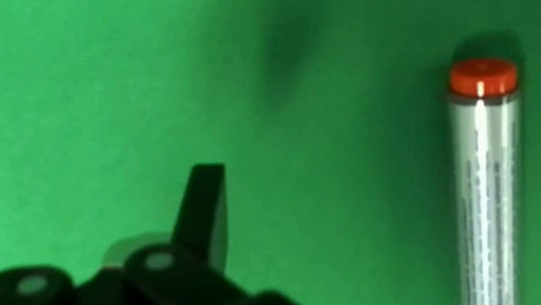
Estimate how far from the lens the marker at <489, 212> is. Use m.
approximately 0.196 m
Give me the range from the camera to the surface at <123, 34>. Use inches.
approximately 7.7 in
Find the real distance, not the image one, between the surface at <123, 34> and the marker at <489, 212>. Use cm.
approximately 11.1 cm
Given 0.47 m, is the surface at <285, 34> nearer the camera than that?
yes
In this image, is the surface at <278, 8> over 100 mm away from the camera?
yes
